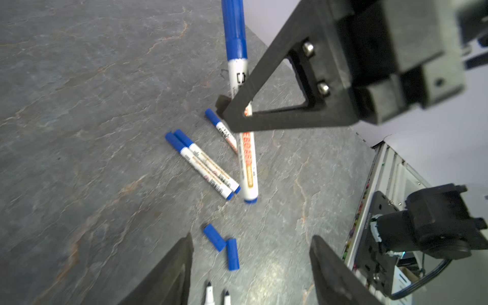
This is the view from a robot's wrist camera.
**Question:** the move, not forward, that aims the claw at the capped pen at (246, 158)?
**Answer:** Just 0.1 cm to the right and 2.4 cm up.

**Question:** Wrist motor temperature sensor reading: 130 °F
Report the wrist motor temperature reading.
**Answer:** The wrist motor temperature reads 130 °F.

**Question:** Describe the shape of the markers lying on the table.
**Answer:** They are long, thin cylinders.

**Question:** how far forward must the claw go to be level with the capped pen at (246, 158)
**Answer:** 5.3 cm from the fingertips.

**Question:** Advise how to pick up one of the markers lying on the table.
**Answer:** Grip it gently across the middle of its barrel.

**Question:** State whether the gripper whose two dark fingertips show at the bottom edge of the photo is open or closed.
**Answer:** The gripper is open, with a wide gap between its fingertips.

